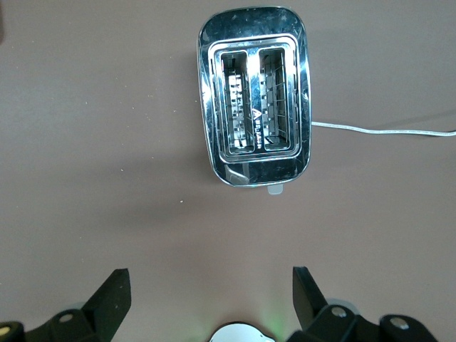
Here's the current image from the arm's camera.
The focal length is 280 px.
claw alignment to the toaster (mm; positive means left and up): [-49, +139]
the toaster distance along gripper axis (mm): 235
